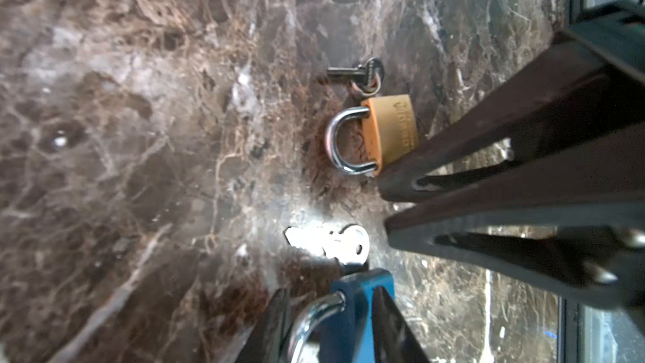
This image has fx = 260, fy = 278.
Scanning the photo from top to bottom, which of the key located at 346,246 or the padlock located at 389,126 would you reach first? The padlock.
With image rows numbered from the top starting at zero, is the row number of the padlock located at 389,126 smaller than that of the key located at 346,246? Yes.
